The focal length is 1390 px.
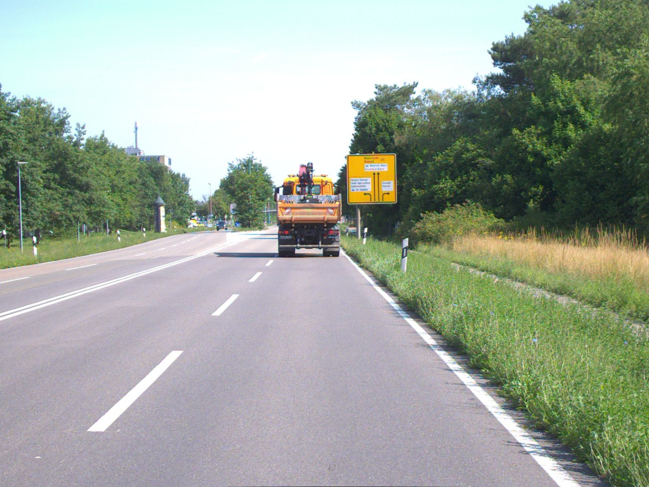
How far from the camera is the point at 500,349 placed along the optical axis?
13407 millimetres

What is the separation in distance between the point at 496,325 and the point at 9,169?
61.1m

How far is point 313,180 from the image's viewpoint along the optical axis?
59.4 m

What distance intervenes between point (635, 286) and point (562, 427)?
14.8m

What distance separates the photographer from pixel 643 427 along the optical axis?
8448 mm

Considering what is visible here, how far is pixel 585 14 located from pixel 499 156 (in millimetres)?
9462

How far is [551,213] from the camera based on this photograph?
225 feet

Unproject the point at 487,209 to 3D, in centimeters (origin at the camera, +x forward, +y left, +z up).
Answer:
(7318, -861, 179)

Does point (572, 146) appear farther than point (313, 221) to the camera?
Yes

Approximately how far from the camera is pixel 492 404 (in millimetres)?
11473

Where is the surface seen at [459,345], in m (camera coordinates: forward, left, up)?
(16.41, -1.59, -1.19)

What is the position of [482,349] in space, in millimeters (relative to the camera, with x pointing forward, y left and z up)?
(14890, -1690, -1127)

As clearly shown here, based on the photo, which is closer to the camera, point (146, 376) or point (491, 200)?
point (146, 376)

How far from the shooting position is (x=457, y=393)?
39.8ft

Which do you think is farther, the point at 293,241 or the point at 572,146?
the point at 572,146

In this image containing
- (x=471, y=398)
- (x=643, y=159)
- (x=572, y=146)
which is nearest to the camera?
(x=471, y=398)

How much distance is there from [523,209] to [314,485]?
66.5 m

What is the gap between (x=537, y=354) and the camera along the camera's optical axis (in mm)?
12193

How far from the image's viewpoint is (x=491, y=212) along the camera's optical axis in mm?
73329

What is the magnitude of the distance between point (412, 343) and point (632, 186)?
48.5 meters

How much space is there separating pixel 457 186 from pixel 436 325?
59964 mm

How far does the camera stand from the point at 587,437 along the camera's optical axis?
29.7 feet

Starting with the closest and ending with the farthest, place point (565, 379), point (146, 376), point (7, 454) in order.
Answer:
point (7, 454), point (565, 379), point (146, 376)
